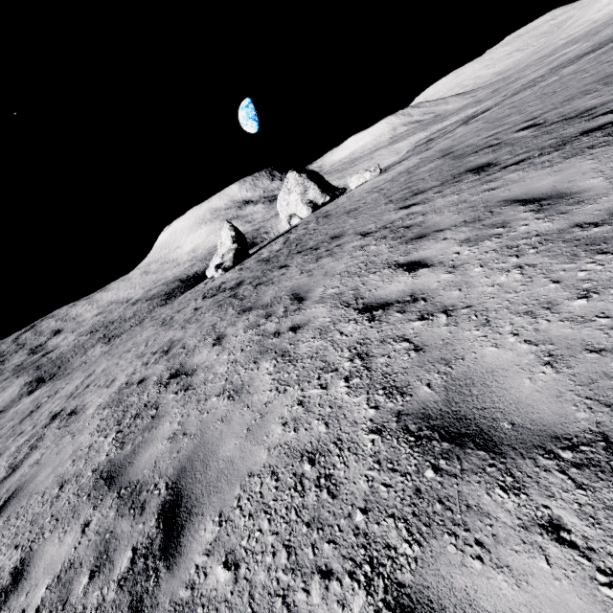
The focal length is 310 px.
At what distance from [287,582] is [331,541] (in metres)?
0.33

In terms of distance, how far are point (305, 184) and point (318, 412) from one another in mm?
35966

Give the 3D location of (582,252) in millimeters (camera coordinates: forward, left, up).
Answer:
(2906, -2620, 513)

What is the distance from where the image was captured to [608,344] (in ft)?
6.62

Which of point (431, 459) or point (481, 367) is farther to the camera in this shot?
point (481, 367)

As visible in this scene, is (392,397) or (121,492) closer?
(392,397)

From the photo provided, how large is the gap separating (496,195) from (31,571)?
788cm

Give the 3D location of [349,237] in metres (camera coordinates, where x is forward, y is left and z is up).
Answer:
(8.57, -1.19, 1.94)

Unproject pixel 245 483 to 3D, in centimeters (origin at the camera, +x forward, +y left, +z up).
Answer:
(264, 52, -152)

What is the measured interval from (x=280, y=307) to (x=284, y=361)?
7.03 feet

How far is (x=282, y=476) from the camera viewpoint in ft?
8.18

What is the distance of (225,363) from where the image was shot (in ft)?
16.9

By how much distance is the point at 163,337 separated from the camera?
10.1 meters

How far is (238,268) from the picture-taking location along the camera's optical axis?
1850 centimetres

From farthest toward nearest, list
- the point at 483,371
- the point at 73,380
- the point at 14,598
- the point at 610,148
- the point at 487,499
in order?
the point at 73,380
the point at 610,148
the point at 14,598
the point at 483,371
the point at 487,499

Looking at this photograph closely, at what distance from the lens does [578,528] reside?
1.38m

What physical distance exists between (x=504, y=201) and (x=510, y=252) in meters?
1.89

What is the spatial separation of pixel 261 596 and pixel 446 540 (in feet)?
3.72

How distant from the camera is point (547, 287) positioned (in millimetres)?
2748

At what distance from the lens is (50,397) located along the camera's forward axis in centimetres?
1262

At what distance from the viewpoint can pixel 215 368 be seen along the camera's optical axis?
5.20 metres

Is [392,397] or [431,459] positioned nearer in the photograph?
[431,459]

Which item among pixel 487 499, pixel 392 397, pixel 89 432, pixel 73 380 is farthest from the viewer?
pixel 73 380
